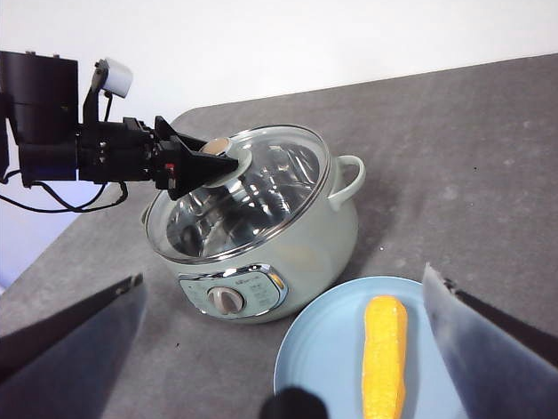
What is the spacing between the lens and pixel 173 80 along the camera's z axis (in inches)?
41.91

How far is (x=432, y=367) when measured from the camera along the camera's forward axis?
0.37 m

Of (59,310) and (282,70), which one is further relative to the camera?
(282,70)

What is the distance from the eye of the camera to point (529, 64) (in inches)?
25.73

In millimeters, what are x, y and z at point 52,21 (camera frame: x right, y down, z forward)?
(-591, -491, 1059)

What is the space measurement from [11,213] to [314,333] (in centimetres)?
126.3

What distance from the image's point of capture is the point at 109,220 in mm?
832

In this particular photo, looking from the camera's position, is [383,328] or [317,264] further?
[317,264]

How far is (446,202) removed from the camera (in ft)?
1.69

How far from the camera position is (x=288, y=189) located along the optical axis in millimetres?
561

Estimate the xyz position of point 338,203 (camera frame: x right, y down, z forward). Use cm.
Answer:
(6.5, -0.7, 43.1)

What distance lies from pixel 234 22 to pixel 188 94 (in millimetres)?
278

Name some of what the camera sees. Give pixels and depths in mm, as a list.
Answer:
- corn [385,355]: 363 mm
- steamer [290,236]: 403 mm
- plate [316,369]: 415 mm

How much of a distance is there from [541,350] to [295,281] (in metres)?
0.35

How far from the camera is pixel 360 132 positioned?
709mm

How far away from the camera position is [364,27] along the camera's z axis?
75.5cm

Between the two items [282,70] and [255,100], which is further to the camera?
[255,100]

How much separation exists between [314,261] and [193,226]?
18.7cm
